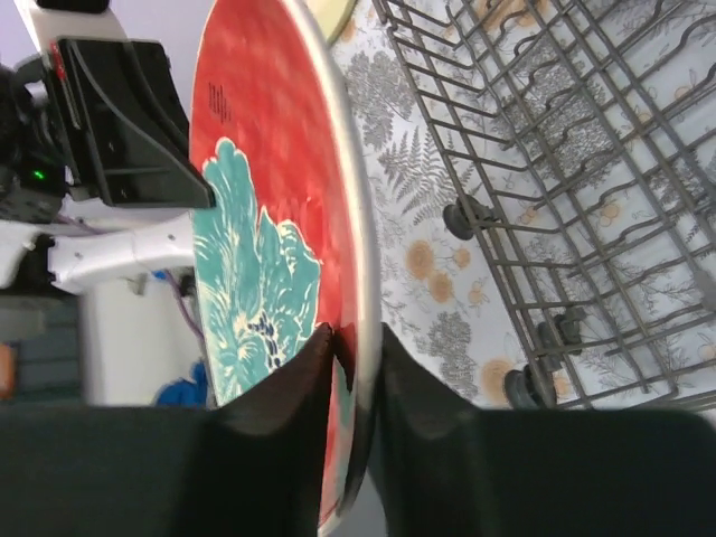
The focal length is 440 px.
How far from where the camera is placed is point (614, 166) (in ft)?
0.97

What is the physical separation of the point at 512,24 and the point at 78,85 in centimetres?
32.6

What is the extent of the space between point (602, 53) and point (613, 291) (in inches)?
6.53

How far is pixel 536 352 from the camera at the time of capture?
247 millimetres

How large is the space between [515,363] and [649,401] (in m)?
0.10

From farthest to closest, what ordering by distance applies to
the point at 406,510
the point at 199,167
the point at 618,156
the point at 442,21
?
the point at 442,21 > the point at 618,156 > the point at 199,167 > the point at 406,510

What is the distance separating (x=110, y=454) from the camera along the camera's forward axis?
0.03 metres

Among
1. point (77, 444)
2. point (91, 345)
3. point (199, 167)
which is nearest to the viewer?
point (77, 444)

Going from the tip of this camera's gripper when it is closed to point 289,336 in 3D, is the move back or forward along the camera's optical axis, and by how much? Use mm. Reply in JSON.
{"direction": "forward", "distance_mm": 44}

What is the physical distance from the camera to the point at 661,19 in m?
0.27

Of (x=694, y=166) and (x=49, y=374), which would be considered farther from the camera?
(x=49, y=374)

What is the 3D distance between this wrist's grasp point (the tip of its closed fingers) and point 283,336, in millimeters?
60

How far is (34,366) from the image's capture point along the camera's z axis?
220.7cm

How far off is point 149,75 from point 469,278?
0.971 ft

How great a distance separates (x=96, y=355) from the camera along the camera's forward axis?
92.59 inches

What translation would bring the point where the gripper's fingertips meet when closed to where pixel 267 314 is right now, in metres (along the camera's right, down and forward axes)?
(-0.042, 0.001, 0.064)

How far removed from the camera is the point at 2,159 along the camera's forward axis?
32.3 centimetres

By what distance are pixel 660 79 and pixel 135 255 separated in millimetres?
626

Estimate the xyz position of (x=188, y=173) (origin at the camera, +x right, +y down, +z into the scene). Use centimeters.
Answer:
(-9.9, -5.8, 25.6)

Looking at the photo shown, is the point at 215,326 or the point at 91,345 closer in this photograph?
the point at 215,326

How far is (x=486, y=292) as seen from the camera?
38.7 centimetres

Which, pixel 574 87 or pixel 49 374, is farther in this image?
pixel 49 374

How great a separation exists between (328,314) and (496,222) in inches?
7.15

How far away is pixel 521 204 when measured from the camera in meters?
0.36

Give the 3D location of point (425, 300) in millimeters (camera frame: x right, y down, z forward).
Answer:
(69, 27, 449)

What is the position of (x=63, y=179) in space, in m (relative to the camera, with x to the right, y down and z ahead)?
(-0.240, -0.076, 0.354)

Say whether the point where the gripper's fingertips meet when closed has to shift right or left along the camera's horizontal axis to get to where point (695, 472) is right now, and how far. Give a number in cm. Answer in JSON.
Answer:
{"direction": "right", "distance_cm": 2.5}
